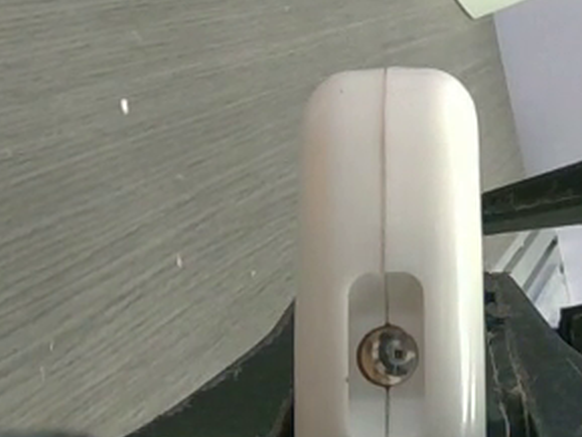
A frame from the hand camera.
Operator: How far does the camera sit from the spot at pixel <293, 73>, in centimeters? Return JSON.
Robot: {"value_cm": 43.8}
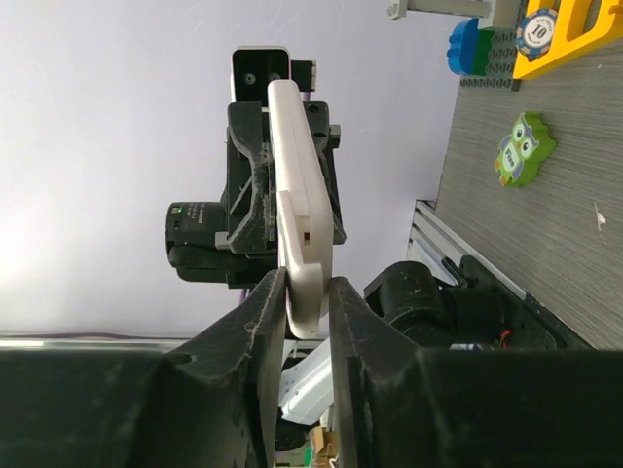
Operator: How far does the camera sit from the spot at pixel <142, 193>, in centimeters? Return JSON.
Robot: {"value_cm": 69.4}
